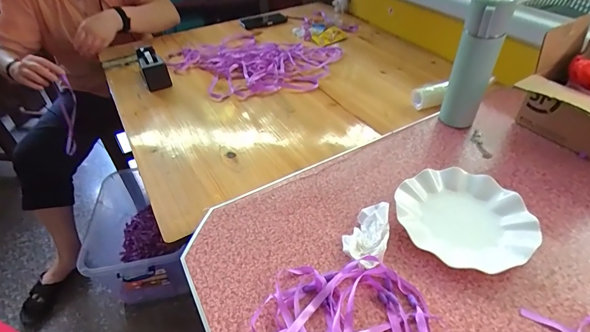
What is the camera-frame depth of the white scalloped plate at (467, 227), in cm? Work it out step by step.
Edges: (404, 180), (530, 259)
Physical size across the line of sight ~ 21.9 cm
Apparent size = sqrt((530 - 404)**2 + (259 - 180)**2) = 149 px
Focal length ~ 340 px
Distance from the camera = focal length * physical size / apparent size = 340 * 21.9 / 149 = 50.0 cm
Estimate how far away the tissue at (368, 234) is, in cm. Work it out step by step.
Edges: (366, 207), (366, 268)
Physical size across the line of sight ~ 8.8 cm
Apparent size = 268 - 207 = 61 px
Distance from the camera = focal length * physical size / apparent size = 340 * 8.8 / 61 = 49.0 cm
